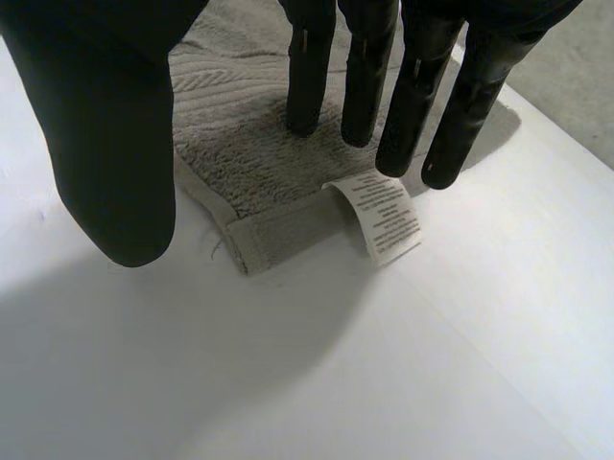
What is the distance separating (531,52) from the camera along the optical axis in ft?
1.796

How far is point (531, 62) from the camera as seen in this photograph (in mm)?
552

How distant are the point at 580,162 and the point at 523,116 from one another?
9.7 cm

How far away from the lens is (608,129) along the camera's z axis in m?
0.529

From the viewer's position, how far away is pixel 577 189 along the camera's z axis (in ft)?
1.495

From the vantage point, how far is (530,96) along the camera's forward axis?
568 mm

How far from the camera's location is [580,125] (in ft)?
1.788

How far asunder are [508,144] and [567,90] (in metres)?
0.182

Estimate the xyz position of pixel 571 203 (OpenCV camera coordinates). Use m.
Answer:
(0.308, -0.027, 0.430)

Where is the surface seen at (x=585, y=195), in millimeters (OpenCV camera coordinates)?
(343, -39, 455)

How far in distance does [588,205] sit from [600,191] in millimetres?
56

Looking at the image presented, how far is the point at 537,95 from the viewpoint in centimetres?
56.2

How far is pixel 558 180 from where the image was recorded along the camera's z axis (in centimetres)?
45.0

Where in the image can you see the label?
[384,216]
